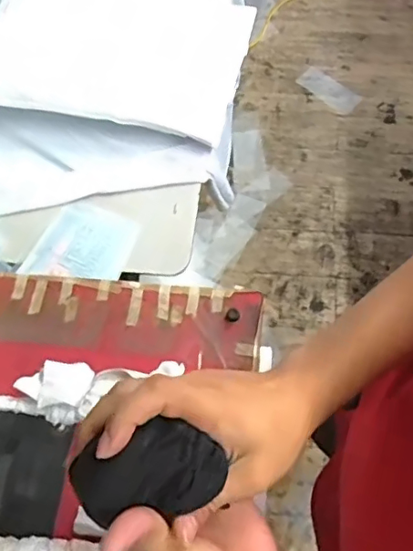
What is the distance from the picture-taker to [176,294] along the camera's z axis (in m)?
0.586

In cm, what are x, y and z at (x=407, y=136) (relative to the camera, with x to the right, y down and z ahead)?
(68.8, -47.5, 170.5)

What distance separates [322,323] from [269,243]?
289 millimetres

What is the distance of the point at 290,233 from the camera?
163.1 centimetres

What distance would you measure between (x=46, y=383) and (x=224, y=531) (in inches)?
7.86

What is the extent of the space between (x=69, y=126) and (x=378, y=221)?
107.2cm

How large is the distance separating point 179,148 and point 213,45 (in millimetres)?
267

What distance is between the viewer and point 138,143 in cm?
84.5

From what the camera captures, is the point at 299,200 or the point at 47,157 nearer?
the point at 47,157

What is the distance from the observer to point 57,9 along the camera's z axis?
98.6cm

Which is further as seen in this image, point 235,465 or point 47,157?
point 47,157

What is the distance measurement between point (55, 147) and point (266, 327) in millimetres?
841

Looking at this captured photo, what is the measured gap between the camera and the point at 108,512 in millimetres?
337

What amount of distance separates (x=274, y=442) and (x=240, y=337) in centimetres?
22.1

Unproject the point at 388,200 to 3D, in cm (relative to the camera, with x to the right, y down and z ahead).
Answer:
(58.0, -24.1, 162.1)

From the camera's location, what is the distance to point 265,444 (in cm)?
34.2

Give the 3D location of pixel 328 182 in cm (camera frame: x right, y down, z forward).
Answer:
(40.1, -30.5, 167.9)

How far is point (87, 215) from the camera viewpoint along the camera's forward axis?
2.713ft

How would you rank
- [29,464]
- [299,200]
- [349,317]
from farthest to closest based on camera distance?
[299,200] > [29,464] > [349,317]

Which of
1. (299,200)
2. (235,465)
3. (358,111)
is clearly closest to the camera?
(235,465)

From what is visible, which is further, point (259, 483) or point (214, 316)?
point (214, 316)

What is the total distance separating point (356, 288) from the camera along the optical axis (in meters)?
1.548

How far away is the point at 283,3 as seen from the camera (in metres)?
1.971
